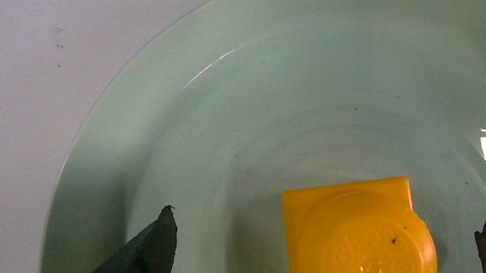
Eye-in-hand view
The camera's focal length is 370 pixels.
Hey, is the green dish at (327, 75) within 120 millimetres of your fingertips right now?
yep
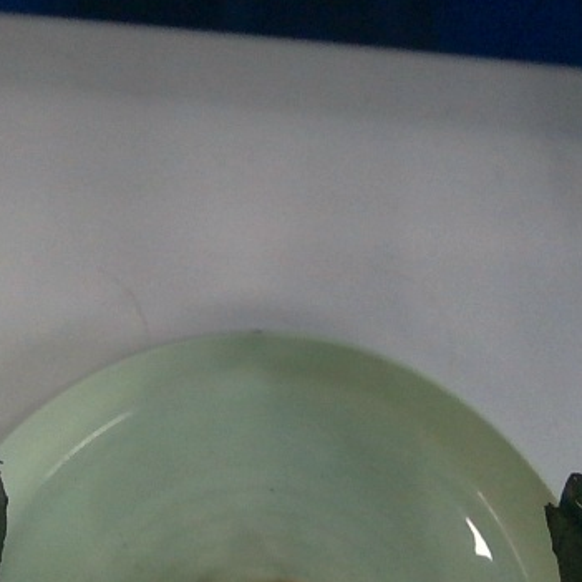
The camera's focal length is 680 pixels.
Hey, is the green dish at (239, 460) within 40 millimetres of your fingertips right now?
nope
